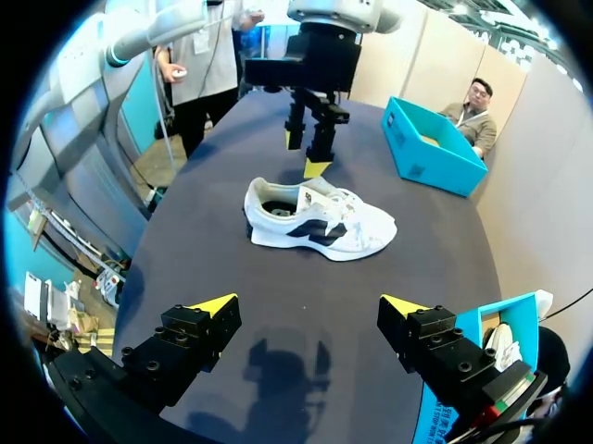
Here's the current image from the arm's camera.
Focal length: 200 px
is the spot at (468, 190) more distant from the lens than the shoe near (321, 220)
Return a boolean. True
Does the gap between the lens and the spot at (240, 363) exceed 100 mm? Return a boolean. True
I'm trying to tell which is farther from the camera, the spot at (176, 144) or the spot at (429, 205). spot at (176, 144)
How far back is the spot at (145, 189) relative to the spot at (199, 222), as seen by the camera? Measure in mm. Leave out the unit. 978
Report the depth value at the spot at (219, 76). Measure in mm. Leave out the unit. 700
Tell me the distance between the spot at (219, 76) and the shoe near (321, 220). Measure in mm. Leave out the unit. 992
